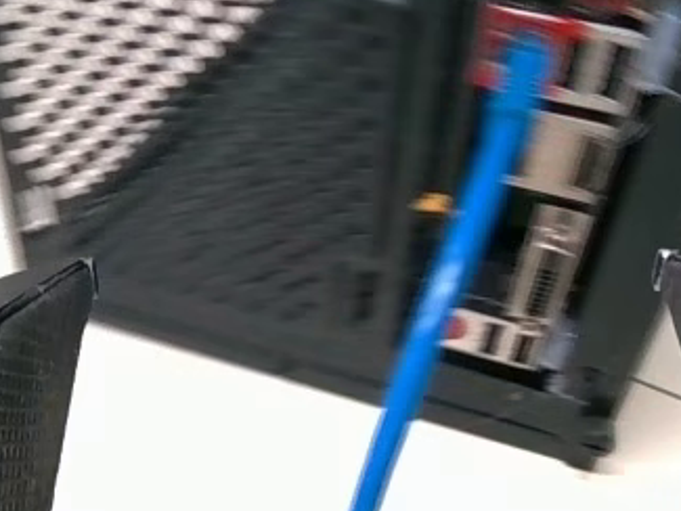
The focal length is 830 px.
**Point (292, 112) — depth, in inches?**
I'd estimate 7.6 inches.

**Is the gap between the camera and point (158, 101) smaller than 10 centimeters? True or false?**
False

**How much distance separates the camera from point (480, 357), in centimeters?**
Estimated at 22.8 centimeters.

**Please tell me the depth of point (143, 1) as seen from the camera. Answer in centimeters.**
I'd estimate 18.4 centimeters.

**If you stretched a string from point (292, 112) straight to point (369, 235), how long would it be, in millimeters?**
Approximately 39 millimeters.

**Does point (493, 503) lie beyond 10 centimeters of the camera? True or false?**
True

